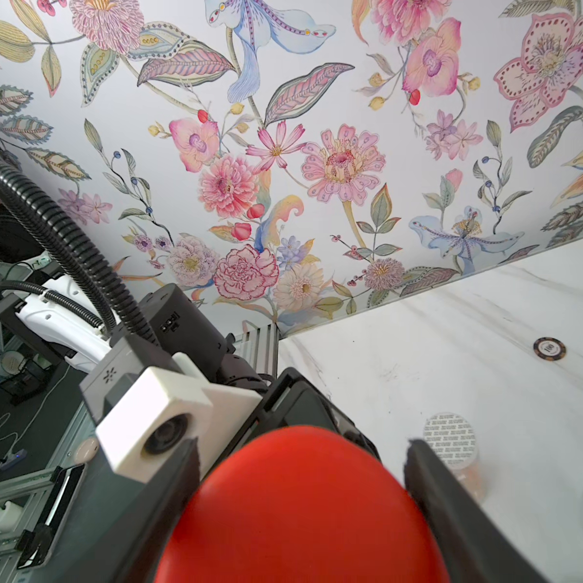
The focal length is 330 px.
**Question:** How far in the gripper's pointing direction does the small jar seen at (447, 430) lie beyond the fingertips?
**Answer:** 19.4 centimeters

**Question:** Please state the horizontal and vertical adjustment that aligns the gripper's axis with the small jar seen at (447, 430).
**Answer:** right: 16.0 centimeters, down: 21.5 centimeters

